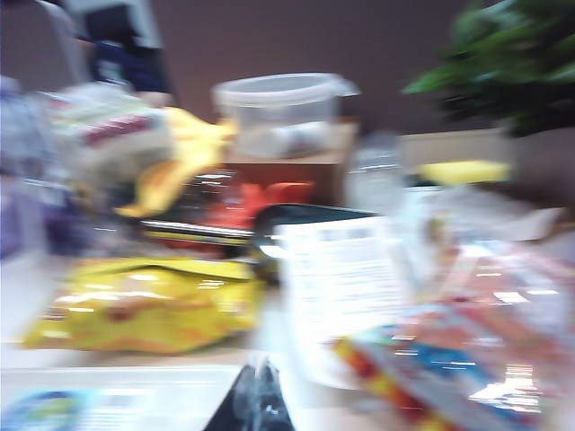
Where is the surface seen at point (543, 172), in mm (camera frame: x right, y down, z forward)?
(246, -41, 404)

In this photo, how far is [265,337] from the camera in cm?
35.8

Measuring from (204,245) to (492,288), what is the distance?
0.352 m

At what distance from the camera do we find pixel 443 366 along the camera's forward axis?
0.733 feet

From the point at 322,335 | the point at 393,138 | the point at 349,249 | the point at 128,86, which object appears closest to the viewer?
the point at 322,335

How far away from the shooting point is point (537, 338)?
22.7 cm

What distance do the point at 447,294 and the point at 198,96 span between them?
64.2cm

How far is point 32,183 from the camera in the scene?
557 millimetres

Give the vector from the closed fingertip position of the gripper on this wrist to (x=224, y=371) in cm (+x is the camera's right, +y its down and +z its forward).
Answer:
(-3.9, 7.3, 19.1)

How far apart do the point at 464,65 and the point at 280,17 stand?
0.400m

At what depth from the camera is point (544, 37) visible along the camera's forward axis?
31.7cm

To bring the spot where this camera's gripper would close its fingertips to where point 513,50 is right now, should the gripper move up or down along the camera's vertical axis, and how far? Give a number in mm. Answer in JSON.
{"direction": "up", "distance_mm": 167}

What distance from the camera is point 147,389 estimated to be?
0.282 meters

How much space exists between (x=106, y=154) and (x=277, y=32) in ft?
1.225

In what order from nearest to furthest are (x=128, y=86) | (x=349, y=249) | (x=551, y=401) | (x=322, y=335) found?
1. (x=551, y=401)
2. (x=322, y=335)
3. (x=349, y=249)
4. (x=128, y=86)

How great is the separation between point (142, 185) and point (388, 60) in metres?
0.427

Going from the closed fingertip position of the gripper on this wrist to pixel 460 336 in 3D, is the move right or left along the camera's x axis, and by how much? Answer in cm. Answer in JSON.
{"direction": "right", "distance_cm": 10.3}

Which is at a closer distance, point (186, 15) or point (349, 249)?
point (349, 249)

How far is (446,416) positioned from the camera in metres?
0.221

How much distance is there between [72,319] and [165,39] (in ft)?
1.883

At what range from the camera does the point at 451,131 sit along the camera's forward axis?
0.670 m

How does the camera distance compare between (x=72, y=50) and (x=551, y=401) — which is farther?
(x=72, y=50)

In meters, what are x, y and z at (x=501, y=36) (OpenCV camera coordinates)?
(0.166, -0.141, 0.325)

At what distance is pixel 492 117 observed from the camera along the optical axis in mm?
355

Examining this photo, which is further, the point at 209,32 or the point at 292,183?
the point at 209,32

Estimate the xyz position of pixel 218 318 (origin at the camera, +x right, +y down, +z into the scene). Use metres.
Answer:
(-0.062, 0.087, 0.343)

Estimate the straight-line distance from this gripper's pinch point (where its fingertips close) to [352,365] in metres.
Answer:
0.180
